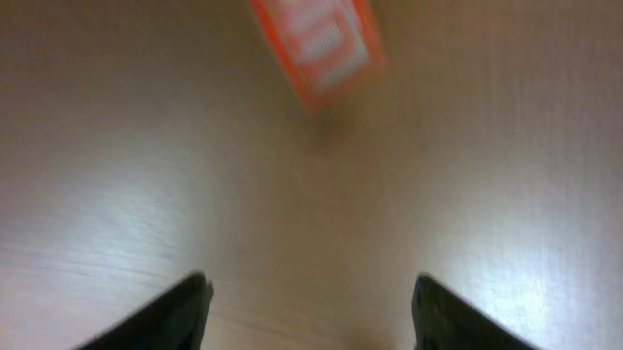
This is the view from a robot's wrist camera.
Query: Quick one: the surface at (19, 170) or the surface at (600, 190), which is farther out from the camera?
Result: The surface at (19, 170).
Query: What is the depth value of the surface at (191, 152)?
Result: Approx. 14.9 cm.
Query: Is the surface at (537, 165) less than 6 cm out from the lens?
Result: No.
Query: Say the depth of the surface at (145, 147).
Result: Approx. 15.2 cm.
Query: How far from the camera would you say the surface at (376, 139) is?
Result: Approx. 13.1 cm.
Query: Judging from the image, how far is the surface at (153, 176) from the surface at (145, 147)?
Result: Approx. 1.5 cm.
